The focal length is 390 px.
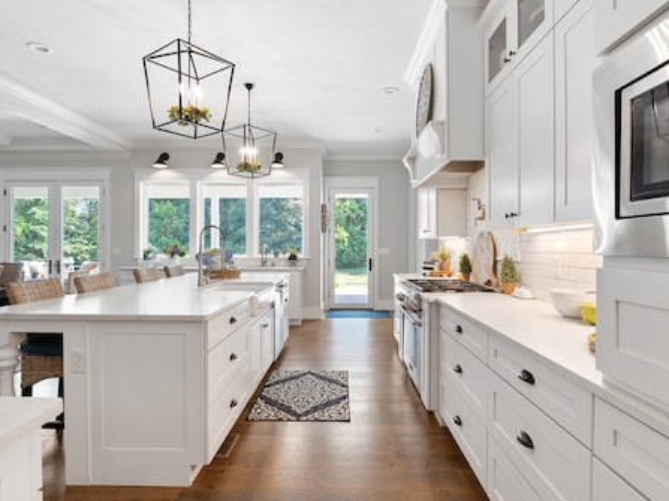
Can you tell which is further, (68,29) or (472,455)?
(68,29)

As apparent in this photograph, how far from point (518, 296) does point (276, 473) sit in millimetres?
1767

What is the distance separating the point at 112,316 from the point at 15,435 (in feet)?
4.55

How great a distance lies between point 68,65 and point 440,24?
3.43 m

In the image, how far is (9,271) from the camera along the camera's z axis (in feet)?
17.3

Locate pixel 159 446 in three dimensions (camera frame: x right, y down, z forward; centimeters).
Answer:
(-87, 97, 203)

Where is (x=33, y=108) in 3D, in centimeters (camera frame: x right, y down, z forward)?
(-346, -165, 452)

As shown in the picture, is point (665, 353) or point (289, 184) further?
point (289, 184)

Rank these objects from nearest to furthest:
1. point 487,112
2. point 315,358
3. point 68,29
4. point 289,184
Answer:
point 487,112 → point 68,29 → point 315,358 → point 289,184

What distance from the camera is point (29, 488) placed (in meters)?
0.74

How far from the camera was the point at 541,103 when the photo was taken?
71.6 inches

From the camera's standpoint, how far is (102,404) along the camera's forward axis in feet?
6.60

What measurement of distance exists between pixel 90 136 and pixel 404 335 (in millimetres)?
5289

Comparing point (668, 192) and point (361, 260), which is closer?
point (668, 192)

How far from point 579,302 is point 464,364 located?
2.16ft

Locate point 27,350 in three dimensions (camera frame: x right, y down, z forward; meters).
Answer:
(-1.75, 0.57, 2.31)

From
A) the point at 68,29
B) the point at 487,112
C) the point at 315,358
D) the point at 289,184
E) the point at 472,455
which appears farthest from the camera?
the point at 289,184

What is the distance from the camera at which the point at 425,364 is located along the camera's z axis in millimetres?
2777

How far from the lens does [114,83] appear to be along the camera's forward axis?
13.5 ft

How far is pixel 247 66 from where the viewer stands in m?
3.64

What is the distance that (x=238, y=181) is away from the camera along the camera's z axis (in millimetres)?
6620

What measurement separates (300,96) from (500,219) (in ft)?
9.55

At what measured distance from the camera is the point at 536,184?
190cm
